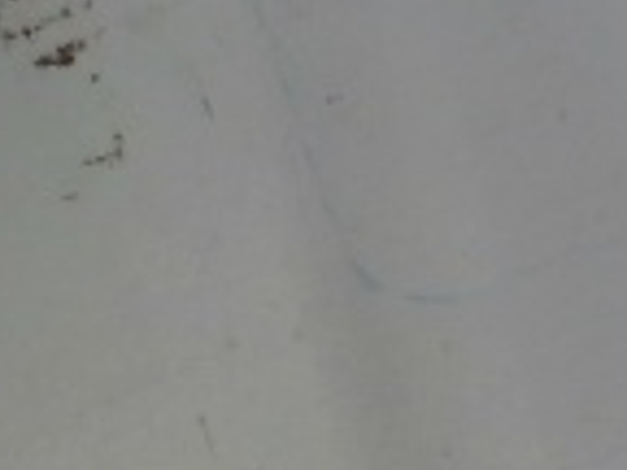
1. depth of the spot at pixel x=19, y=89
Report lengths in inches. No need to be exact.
11
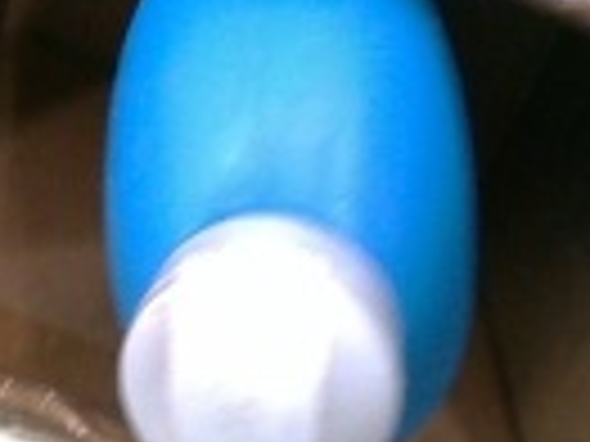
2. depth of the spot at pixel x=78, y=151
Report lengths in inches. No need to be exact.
10
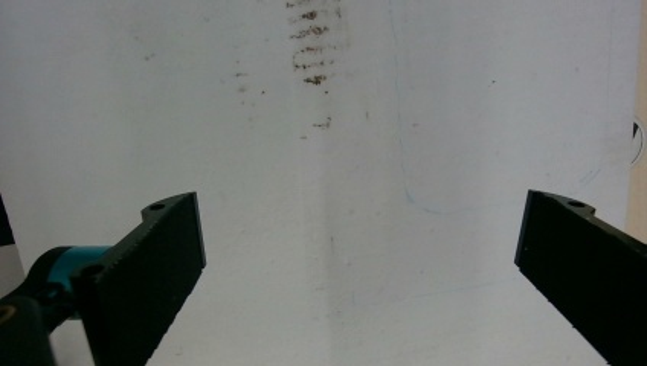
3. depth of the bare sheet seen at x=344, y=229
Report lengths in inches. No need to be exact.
11
